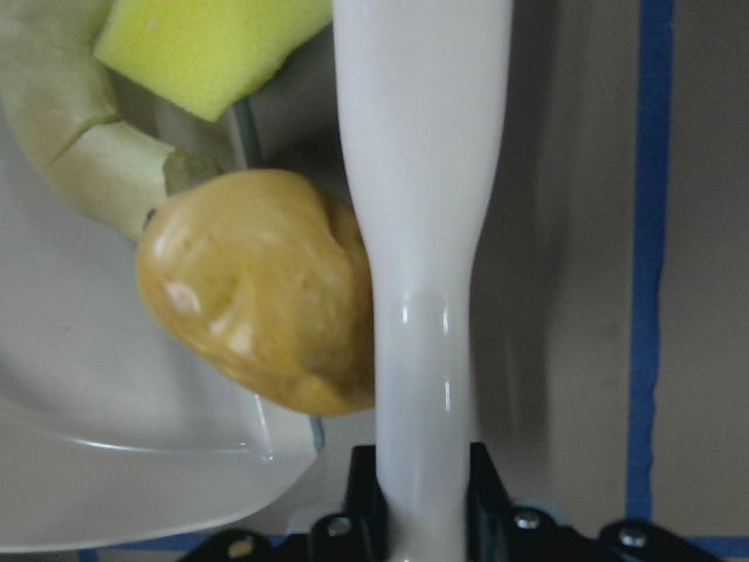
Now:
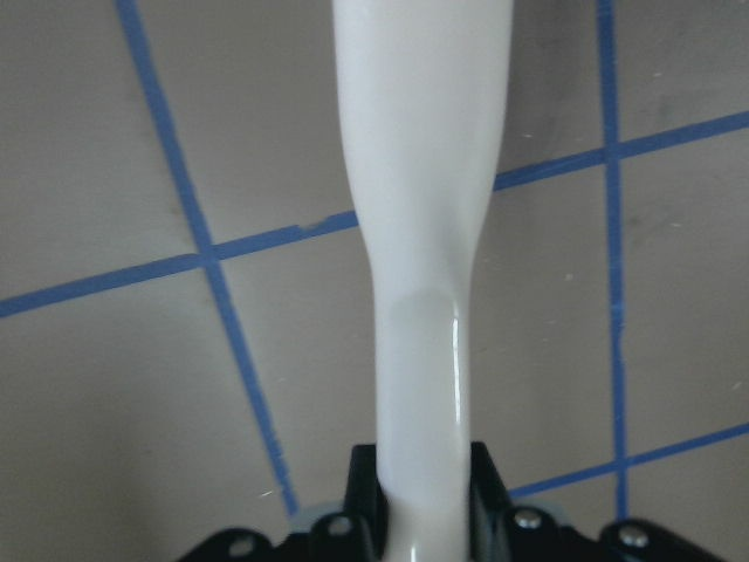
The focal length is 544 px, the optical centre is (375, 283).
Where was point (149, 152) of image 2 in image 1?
[604, 408]
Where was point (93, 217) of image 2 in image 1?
hidden
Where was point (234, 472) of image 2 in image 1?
out of view
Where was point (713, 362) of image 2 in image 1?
out of view
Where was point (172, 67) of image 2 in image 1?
[688, 307]
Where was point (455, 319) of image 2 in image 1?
moved
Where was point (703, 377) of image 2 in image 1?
out of view
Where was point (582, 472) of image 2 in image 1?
out of view
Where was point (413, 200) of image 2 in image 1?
moved
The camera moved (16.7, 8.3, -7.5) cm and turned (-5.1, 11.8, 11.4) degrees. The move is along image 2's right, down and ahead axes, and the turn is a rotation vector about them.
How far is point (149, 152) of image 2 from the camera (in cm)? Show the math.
Same point in image 1: (604, 408)
Lens distortion: small
With the camera's turn undone = (604, 408) rotated by (5.1, -11.8, -11.4) degrees = (493, 319)
Shift in x = 493 - 149 = 344 px
Pixels from centre = 493 - 375 = 118 px
Depth = (focal length * move right - pixels from centre * move ahead) / shift = (544 * 16.7 - 118 * (-7.5)) / 344 = (9084.8 - (-885)) / 344 = 9969.8 / 344 = 29.0 cm
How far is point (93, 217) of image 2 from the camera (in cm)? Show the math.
Same point in image 1: hidden, so can't triangulate
Depth by eye ~ 29.6 cm
